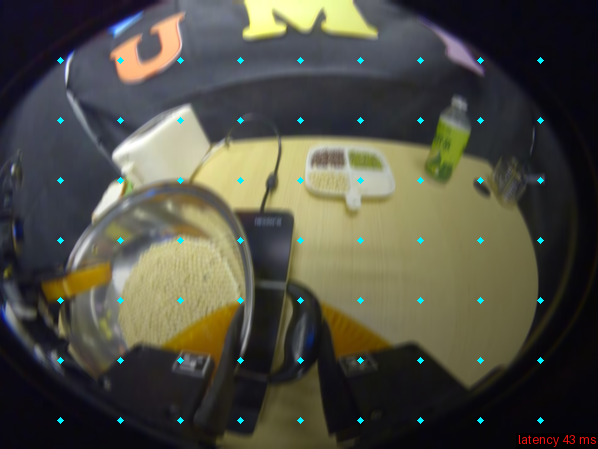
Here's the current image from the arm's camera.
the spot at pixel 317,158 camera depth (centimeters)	39.0
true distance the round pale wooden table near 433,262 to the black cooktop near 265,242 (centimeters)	24.7
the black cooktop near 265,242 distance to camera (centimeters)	22.5
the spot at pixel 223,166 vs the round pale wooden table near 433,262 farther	spot at pixel 223,166
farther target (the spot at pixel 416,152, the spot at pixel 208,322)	spot at pixel 416,152
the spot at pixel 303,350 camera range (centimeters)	8.8
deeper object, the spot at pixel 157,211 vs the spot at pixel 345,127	spot at pixel 345,127
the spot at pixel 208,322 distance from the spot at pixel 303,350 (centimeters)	6.0
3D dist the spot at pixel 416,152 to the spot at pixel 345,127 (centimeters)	22.7
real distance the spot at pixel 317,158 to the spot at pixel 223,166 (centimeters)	21.5
